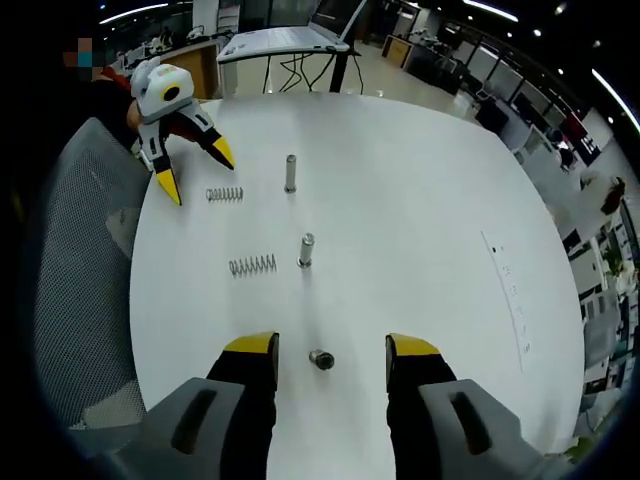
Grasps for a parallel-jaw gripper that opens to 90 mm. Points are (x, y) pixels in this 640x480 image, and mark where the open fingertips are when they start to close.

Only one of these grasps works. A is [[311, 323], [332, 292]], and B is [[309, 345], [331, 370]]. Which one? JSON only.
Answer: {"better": "B", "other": "misses"}

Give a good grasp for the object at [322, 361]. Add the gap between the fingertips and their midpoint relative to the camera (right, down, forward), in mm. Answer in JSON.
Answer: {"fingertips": [[309, 374], [331, 342]], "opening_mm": 37, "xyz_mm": [-8, 105, 175]}

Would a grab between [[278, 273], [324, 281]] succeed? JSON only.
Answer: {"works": false, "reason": "misses"}

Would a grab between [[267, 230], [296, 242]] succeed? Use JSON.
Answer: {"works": false, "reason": "misses"}

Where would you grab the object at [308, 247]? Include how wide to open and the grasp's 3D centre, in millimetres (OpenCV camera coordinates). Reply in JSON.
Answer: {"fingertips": [[286, 269], [324, 238]], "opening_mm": 53, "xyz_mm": [-23, 9, 217]}

